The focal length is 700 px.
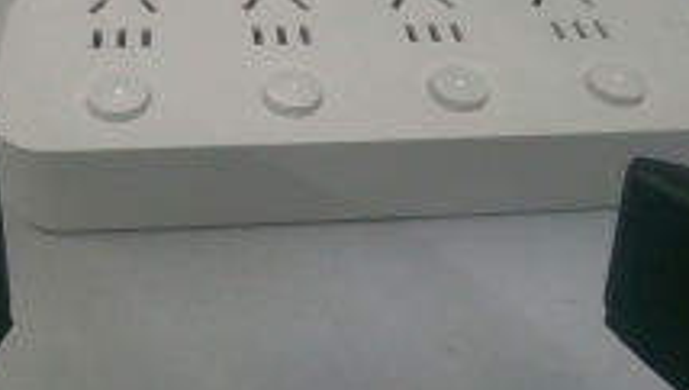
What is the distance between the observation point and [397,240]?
0.611 feet

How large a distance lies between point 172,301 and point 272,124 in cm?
4.8

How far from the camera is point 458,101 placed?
0.569 feet

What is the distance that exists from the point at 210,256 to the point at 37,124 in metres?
0.053

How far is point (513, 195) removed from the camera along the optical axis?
0.190m

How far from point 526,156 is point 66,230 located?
0.114 meters

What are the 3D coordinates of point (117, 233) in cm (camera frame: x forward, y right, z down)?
(17.1, -5.7, 1.0)

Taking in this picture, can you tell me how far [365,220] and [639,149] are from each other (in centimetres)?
6.9

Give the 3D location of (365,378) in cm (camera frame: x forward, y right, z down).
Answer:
(16.1, 0.4, 4.1)

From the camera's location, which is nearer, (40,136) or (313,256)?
(40,136)

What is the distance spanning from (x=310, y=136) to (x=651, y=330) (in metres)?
0.085

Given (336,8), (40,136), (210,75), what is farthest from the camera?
(336,8)

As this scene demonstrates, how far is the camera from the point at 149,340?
156 mm

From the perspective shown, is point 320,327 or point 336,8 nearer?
point 320,327

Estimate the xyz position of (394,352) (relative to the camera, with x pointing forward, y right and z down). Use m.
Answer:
(0.167, 0.011, 0.036)

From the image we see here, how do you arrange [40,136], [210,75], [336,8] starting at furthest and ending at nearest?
[336,8], [210,75], [40,136]

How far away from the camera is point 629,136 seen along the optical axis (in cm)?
18.1

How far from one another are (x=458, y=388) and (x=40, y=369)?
0.303ft

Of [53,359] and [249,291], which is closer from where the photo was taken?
[53,359]

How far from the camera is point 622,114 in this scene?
7.21 inches

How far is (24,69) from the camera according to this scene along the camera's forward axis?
158 millimetres

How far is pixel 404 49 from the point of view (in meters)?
0.185

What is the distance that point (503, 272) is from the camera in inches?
7.32
